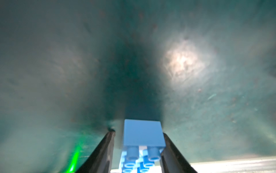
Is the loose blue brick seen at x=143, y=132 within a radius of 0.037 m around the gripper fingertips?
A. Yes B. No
A
